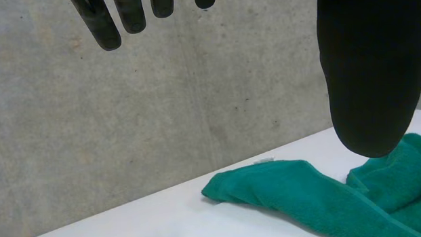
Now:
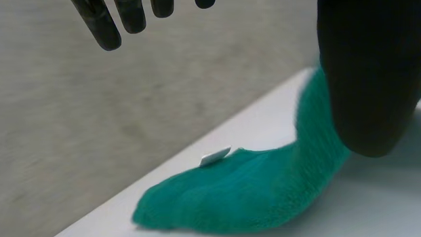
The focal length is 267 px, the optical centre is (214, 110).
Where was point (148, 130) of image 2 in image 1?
[229, 134]
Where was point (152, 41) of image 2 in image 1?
[250, 61]
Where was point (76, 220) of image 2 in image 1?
[163, 188]
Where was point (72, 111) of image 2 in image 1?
[179, 106]
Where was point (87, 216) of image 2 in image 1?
[171, 188]
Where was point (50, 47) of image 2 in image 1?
[175, 56]
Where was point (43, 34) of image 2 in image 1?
[172, 45]
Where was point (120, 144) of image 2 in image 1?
[206, 140]
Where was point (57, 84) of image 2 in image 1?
[173, 84]
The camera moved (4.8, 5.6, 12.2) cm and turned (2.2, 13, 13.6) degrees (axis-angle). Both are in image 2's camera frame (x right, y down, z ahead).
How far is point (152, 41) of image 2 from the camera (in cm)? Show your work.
Same point in image 1: (250, 61)
Lens distortion: small
Corrected for the turn = (250, 61) rotated by (-2.2, -13, -13.6) degrees = (178, 72)
Disparity in y = 72 - 41 = 31 px
Pixels from centre = 72 - 110 = -38 px
Depth = (focal length * move down - pixels from centre * move ahead) / disparity = (267 * 5.6 - (-38) * 12.2) / 31 = (1495.2 - (-463.6)) / 31 = 1958.8 / 31 = 63.2 cm
